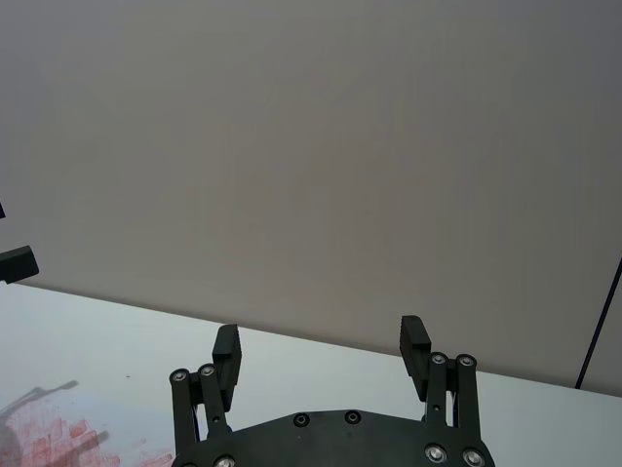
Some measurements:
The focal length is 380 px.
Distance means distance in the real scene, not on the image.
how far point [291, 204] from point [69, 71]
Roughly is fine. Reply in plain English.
The distance is about 27 cm.
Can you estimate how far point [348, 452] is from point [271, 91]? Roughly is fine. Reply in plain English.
Close to 33 cm.
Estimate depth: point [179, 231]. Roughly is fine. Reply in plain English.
Approximately 44 cm.
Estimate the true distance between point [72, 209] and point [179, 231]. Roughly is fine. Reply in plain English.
15 cm or so.
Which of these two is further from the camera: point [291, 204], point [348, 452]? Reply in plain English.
Point [291, 204] is more distant.
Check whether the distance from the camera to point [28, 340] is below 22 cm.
no
